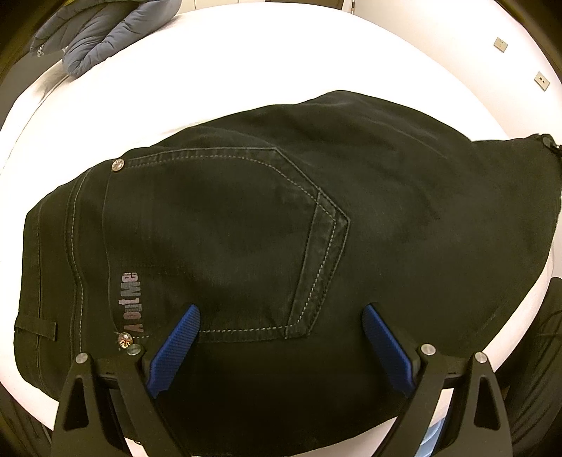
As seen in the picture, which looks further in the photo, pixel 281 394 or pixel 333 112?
pixel 333 112

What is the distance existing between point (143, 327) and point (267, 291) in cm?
13.2

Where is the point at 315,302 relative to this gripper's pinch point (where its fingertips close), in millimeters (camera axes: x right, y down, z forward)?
(32, 22, 60)

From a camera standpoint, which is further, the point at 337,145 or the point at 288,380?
the point at 337,145

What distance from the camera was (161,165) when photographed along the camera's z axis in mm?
228

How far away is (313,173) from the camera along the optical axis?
0.228 metres

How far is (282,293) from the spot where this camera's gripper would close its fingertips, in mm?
64

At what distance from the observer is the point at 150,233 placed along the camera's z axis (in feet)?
0.657

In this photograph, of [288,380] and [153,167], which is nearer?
[288,380]

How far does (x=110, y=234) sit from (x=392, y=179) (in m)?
0.345

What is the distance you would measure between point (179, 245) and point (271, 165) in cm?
12.7

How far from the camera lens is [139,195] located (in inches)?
8.54

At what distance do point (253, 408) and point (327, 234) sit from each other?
0.183m

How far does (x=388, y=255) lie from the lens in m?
0.204

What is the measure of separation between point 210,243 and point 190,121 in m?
0.212

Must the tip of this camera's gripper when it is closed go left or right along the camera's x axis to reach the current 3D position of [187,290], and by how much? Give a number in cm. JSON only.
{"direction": "left", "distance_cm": 8.8}

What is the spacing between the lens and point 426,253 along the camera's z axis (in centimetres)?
20.5

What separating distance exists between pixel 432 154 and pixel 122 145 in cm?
47.5

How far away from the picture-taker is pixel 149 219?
0.205 metres

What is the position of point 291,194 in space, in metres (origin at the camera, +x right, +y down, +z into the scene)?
(0.012, -0.046, 0.220)

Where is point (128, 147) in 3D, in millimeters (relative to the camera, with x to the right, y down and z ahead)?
(-234, -143, 253)

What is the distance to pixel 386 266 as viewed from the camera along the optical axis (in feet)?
0.661

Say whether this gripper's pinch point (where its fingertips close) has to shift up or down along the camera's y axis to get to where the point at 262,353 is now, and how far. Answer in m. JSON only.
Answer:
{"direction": "down", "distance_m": 0.066}

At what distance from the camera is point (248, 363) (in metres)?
0.172

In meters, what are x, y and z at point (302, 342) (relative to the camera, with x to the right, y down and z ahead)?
(0.020, 0.093, 0.179)
